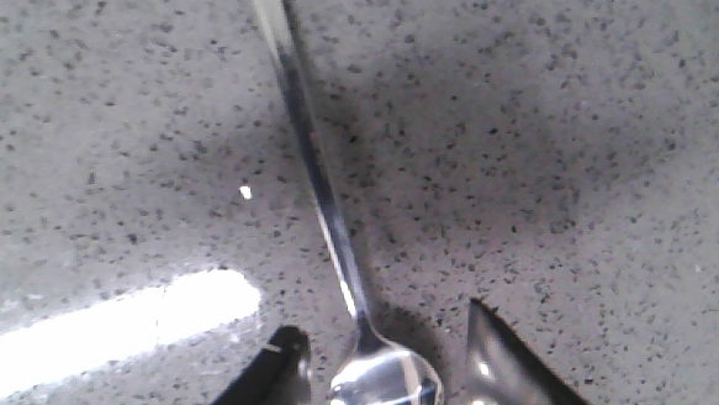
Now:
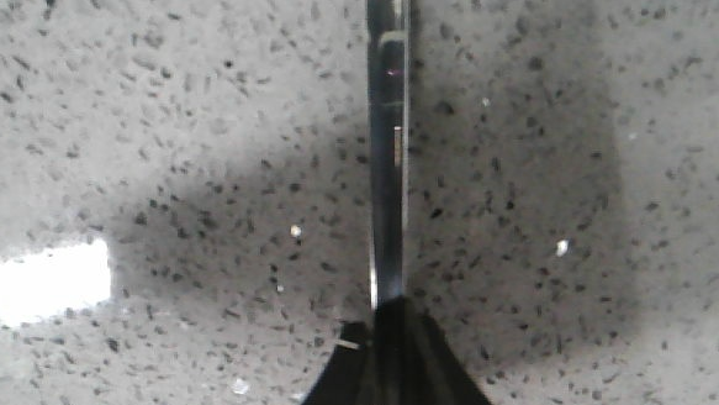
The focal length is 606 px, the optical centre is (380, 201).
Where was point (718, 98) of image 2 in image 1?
[528, 59]
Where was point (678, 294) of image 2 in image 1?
[519, 193]
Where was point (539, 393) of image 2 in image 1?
[432, 267]
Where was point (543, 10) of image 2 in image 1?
[412, 5]
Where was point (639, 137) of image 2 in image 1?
[481, 85]
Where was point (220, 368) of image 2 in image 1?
[208, 253]
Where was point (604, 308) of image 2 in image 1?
[471, 203]
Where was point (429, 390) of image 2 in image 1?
on the gripper
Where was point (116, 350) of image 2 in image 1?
[135, 241]
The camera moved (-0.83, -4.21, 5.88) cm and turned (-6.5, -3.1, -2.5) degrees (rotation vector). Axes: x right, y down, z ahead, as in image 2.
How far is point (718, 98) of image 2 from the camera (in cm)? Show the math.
Match in image 1: (528, 59)
Lens distortion: small
With the camera's turn undone = (528, 59) rotated by (6.5, 3.1, 2.5) degrees = (577, -11)
Disparity in x = 577 - 718 = -141 px
Pixels from centre = 577 - 380 = 197 px
Depth = (focal length · move right - pixels from centre · move ahead) / disparity = (606 · (-0.83) - 197 · 5.88) / (-141) = (-502.98 - 1158.36) / (-141) = -1661.34 / (-141) = 11.8 cm
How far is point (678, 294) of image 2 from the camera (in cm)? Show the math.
Match in image 1: (519, 193)
Lens distortion: small
With the camera's turn undone = (519, 193) rotated by (6.5, 3.1, 2.5) degrees = (557, 130)
Disparity in y = 130 - 294 = -164 px
Pixels from centre = 130 - 201 = -71 px
Depth = (focal length · move down - pixels from centre · move ahead) / disparity = (606 · (-4.21) - (-71) · 5.88) / (-164) = (-2551.26 - (-417.48)) / (-164) = -2133.78 / (-164) = 13.0 cm
